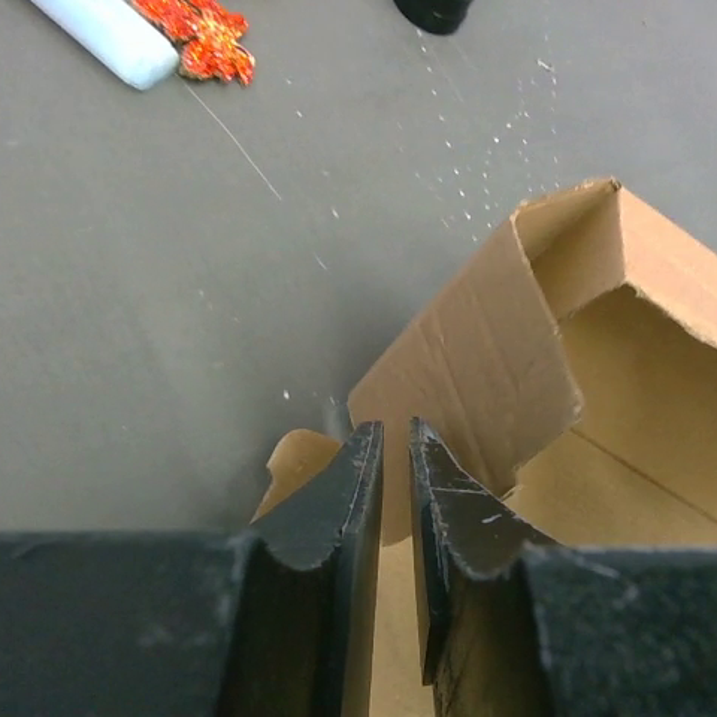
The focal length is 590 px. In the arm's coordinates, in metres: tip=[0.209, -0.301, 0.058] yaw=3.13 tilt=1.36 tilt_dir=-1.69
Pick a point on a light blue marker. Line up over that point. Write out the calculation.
Light blue marker: at (106, 29)
Spot straight below the gripper: (332, 478)
Error right in the image: about -0.098 m
Error up in the image: about 0.141 m
Image right, in the arm's axes = (cos(yaw), sin(yaw)) = (cos(3.13), sin(3.13)) = (-1.000, 0.012)
Image up, in the arm's axes = (-sin(yaw), cos(yaw)) = (-0.012, -1.000)
Move = error right * image right + error up * image up = -0.098 * (-1.000, 0.012) + 0.141 * (-0.012, -1.000) = (0.096, -0.142) m
Goal = tip + move = (0.209, -0.301) + (0.096, -0.142) = (0.305, -0.443) m
Distance to move = sqrt(0.096^2 + (-0.142)^2) = 0.171 m
Lined up already (within 0.02 m)? 0.171 >= 0.02, so no
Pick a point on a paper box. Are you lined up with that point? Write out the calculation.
Paper box: at (628, 454)
Spot straight below the gripper: (332, 478)
Error right in the image: about 0.118 m
Error up in the image: about 0.020 m
Image right, in the arm's axes = (cos(yaw), sin(yaw)) = (cos(3.13), sin(3.13)) = (-1.000, 0.012)
Image up, in the arm's axes = (-sin(yaw), cos(yaw)) = (-0.012, -1.000)
Move = error right * image right + error up * image up = 0.118 * (-1.000, 0.012) + 0.020 * (-0.012, -1.000) = (-0.118, -0.019) m
Goal = tip + move = (0.209, -0.301) + (-0.118, -0.019) = (0.091, -0.320) m
Distance to move = sqrt((-0.118)^2 + (-0.019)^2) = 0.120 m
Lined up (within 0.02 m)? 0.120 >= 0.02, so no
